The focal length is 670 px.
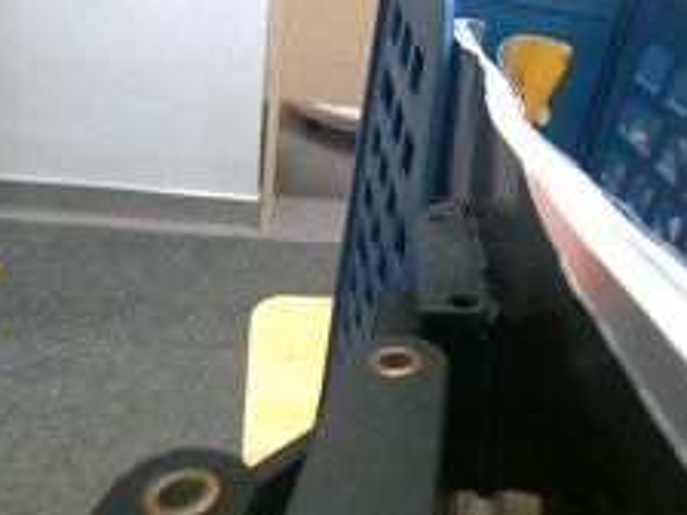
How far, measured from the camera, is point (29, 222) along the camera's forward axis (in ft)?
5.081

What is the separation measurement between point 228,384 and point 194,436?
124 mm

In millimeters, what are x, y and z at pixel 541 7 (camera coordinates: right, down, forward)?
(65, -82, 207)

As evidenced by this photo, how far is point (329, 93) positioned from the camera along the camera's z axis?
58.73 inches

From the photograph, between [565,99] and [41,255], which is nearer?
[565,99]

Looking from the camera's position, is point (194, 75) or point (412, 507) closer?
point (412, 507)

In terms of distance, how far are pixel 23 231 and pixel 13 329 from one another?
32.1 centimetres

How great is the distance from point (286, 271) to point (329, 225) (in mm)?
235

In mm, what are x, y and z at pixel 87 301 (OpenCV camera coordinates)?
(-493, 84, 1358)

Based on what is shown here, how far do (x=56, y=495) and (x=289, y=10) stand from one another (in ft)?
3.215

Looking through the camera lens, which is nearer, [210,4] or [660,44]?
[660,44]

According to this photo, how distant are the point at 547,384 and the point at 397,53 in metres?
0.125

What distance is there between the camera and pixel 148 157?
1.539 m

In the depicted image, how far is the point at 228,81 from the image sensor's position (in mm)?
1453

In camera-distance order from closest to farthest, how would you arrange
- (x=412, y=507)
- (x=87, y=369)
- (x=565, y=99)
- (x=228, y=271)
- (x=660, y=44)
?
(x=412, y=507) < (x=660, y=44) < (x=565, y=99) < (x=87, y=369) < (x=228, y=271)

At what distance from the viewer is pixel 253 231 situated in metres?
1.631

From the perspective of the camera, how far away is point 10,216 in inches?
61.42

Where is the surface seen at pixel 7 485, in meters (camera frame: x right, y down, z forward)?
(-0.474, 0.324, 1.020)

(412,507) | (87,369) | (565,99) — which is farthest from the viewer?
(87,369)

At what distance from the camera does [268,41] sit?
55.79 inches

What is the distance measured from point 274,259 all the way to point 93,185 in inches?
17.39

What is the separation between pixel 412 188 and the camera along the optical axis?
0.156 metres

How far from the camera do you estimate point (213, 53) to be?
141.4 cm
